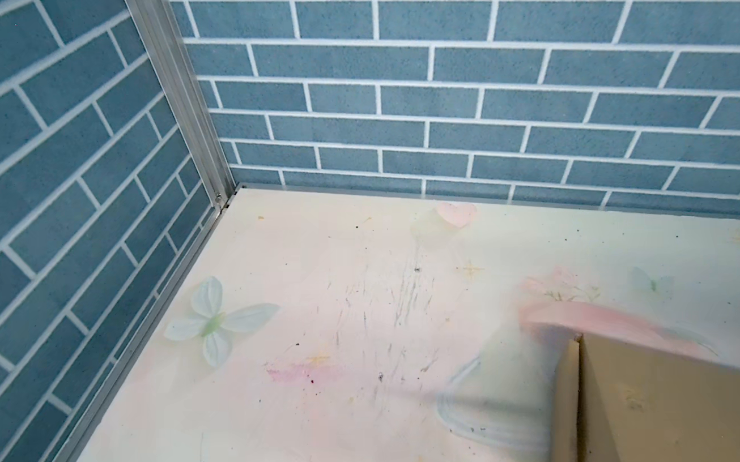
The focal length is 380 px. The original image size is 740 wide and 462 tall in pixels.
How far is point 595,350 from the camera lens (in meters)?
0.286

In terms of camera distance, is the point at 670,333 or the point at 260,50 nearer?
the point at 670,333

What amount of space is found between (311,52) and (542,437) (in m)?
0.457

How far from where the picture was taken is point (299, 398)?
34.3 cm

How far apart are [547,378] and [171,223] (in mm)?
494

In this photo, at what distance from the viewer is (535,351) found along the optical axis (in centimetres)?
36.0

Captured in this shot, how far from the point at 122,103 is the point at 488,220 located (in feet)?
1.468

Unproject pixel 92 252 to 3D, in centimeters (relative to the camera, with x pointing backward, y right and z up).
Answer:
(-40.7, -29.1, -2.3)

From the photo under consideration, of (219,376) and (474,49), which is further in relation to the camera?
(474,49)

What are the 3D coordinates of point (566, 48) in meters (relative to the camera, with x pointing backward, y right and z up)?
(-0.428, 0.212, 0.179)

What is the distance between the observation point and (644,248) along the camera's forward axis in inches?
17.53

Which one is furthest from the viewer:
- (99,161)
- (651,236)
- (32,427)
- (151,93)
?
(151,93)

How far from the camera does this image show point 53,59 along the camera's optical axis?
36.9 centimetres

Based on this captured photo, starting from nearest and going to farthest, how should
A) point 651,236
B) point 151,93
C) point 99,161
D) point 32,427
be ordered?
point 32,427, point 99,161, point 651,236, point 151,93

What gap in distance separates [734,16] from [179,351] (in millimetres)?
627

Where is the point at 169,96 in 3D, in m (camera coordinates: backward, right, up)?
(-0.518, -0.259, 0.158)

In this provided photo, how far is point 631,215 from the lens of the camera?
1.599 feet

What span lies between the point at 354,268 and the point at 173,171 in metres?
0.284

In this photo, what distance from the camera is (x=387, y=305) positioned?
1.347 ft

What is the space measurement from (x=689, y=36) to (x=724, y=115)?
105 mm

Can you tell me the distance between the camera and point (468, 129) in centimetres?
50.6

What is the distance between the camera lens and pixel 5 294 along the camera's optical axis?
1.058 feet

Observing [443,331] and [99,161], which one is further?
[99,161]
